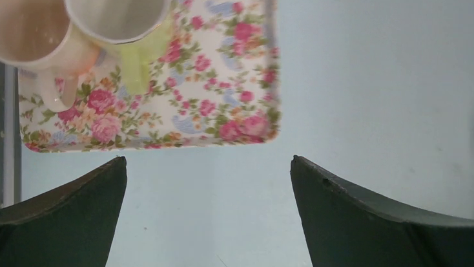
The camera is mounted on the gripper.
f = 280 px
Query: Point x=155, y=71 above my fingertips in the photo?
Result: Yes.
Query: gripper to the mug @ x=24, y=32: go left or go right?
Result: With the gripper as reference, the mug @ x=24, y=32 sits to the left.
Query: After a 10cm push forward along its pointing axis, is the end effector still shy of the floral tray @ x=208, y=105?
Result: Yes
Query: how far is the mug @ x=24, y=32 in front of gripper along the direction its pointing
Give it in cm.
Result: Looking down the gripper's axis, the fingertips are behind the mug @ x=24, y=32 by 15.3cm.
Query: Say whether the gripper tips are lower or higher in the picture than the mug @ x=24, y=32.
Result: In the picture, the gripper tips appear lower than the mug @ x=24, y=32.
